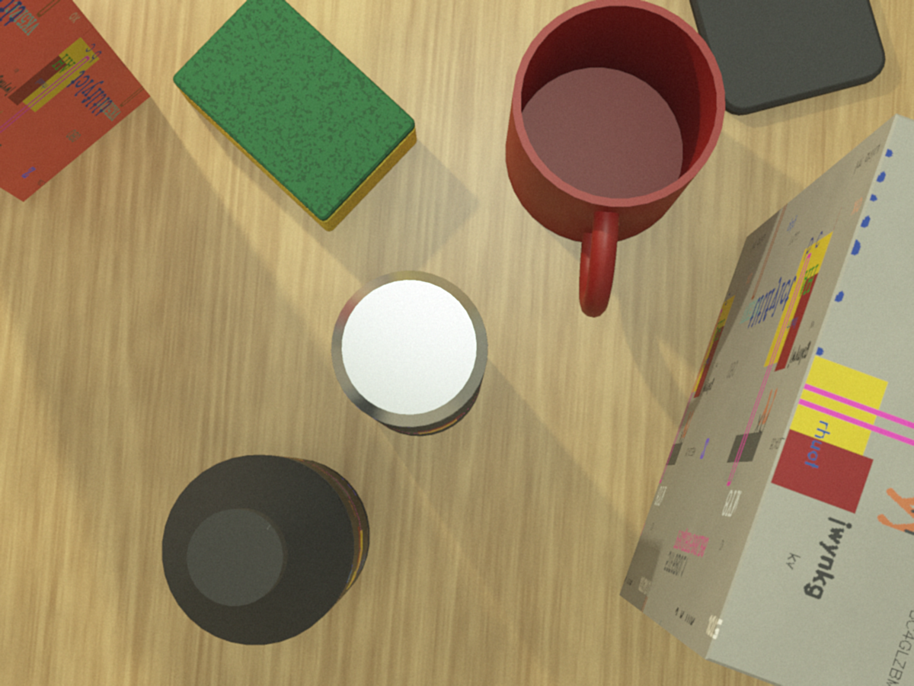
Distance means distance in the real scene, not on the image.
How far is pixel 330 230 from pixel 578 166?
0.11m

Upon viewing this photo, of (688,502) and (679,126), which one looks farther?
(679,126)

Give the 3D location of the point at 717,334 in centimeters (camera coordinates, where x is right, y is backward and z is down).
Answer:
(10.7, -62.7, -0.4)

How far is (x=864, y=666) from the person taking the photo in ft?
1.35

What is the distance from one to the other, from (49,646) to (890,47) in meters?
0.44

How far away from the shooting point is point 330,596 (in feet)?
1.70

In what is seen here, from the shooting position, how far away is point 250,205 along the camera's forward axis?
649 mm

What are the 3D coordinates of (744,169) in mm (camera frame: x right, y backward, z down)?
(123, -650, -74)

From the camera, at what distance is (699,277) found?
64.6 centimetres

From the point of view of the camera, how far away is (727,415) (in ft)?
1.72

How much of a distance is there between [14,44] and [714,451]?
0.908 ft

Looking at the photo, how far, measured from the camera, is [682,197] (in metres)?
0.65

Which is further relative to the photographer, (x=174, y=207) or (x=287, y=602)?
(x=174, y=207)

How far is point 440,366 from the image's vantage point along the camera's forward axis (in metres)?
0.51

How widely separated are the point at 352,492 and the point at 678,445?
13.4 centimetres

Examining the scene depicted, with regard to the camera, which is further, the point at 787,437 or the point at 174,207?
the point at 174,207

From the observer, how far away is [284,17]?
621 mm
